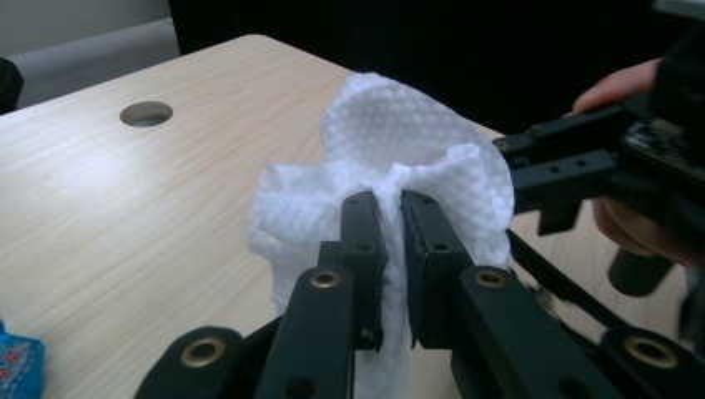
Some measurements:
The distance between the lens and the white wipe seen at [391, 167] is 0.105 meters.
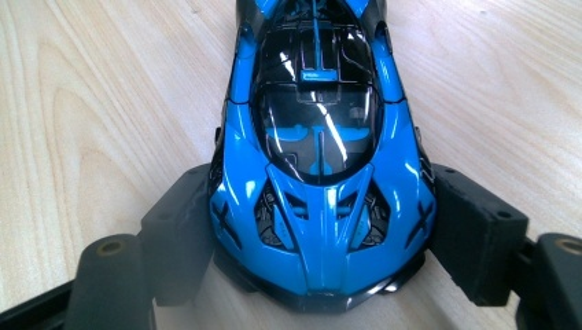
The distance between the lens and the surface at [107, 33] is 0.162 meters.
